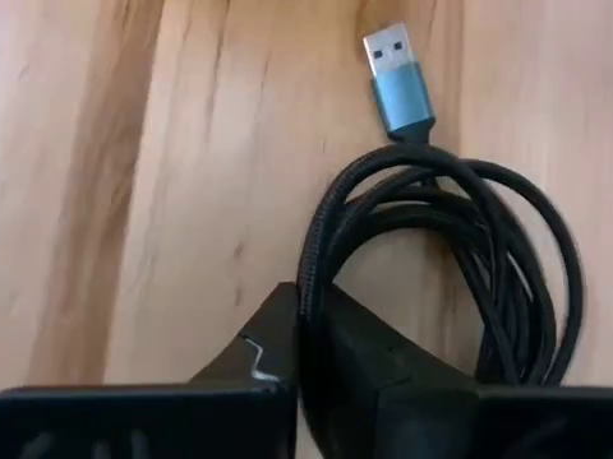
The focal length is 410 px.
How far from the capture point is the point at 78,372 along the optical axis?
4.03 inches

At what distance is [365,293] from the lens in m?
0.13

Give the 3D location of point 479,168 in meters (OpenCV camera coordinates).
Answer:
(0.053, -0.019, 0.130)

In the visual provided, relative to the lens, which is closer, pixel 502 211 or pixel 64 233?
pixel 64 233

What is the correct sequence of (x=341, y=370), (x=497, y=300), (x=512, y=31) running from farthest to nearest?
(x=512, y=31)
(x=497, y=300)
(x=341, y=370)

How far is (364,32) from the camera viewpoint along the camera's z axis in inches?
5.33

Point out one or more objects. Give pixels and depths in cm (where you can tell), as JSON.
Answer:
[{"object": "coiled black cable", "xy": [466, 242]}, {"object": "blue USB plug", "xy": [396, 79], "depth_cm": 12.7}]

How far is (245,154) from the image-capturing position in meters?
0.12

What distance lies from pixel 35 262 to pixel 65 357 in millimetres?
26

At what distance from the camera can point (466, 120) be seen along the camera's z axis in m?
0.14

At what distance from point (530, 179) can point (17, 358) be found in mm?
167

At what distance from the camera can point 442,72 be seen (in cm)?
14.3

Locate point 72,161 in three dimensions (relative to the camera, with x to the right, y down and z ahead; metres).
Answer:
(-0.063, -0.018, 0.106)

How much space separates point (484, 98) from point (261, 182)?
8.5 centimetres

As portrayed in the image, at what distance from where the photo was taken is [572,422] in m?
0.04

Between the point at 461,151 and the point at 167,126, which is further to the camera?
the point at 461,151

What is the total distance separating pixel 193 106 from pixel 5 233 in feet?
0.20

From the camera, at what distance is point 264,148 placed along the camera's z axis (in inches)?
4.82
